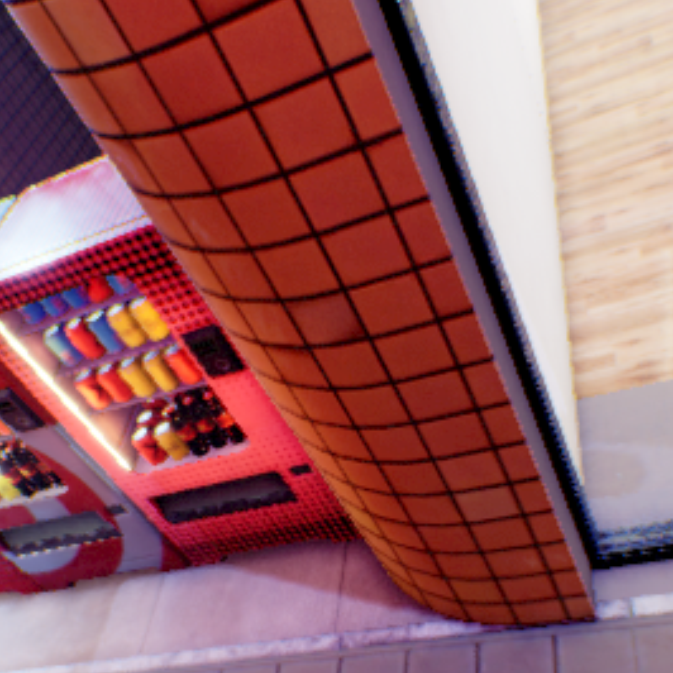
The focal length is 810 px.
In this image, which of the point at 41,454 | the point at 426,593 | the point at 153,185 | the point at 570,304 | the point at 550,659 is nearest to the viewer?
the point at 153,185

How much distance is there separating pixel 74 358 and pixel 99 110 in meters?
1.79

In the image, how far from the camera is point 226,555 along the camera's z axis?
15.1ft

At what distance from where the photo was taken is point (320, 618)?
4.02 m

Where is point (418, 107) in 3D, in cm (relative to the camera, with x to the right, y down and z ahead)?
(22, -60, 236)

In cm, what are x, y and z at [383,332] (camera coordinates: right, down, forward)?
(14, 1, 252)

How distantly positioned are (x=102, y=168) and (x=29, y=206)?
1.38ft

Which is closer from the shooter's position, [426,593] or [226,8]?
[226,8]

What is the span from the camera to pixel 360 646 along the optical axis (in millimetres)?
3780

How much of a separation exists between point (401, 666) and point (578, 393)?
183cm

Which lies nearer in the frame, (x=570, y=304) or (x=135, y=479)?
(x=135, y=479)

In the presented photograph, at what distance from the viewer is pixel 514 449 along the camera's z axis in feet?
9.08

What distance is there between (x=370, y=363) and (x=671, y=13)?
20.2 ft

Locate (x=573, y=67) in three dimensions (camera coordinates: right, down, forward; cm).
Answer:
(204, -224, 748)

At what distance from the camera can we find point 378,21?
216 cm

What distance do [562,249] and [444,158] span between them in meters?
3.34

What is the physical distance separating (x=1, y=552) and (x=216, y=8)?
155 inches

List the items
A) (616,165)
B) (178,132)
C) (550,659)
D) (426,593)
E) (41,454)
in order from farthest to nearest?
(616,165), (41,454), (426,593), (550,659), (178,132)

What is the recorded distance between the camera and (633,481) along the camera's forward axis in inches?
153

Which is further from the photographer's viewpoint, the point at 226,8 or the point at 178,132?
the point at 178,132

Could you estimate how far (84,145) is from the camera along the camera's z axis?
9.17 metres

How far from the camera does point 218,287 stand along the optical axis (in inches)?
106

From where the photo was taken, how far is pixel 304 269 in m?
2.42
